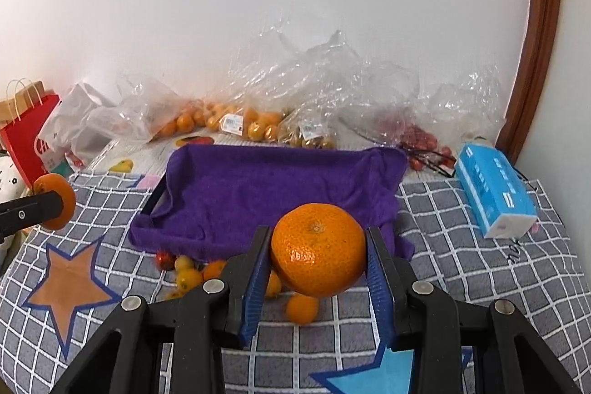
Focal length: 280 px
Operator: With a single light equally far from each, which of the blue tissue pack or the orange at 316,243 would shade a bigger patch of the surface behind it?
Robot: The blue tissue pack.
Operator: To crop this photo so the blue tissue pack stays in but the orange at 316,243 is cut off, which side should I trim from, right or left?
Robot: Left.
Operator: Taking error as where the robot ended minus where it should be, in image x increasing rightward: if it should be at the blue tissue pack but ended at the orange at 316,243, is the error positive or negative?
Robot: Negative.
Operator: If told to leave out the narrower object, which of the orange at 316,243 or the blue tissue pack would you keep?
Robot: The blue tissue pack.
Operator: Moving straight from the camera at a steady speed, which of the orange at 316,243 or the blue tissue pack would be reached later?
Robot: The blue tissue pack.
Operator: By the rule that equal-sized things look smaller with distance, which of two equal-sized objects at these positions would seem largest, the blue tissue pack or the orange at 316,243?
Robot: The orange.
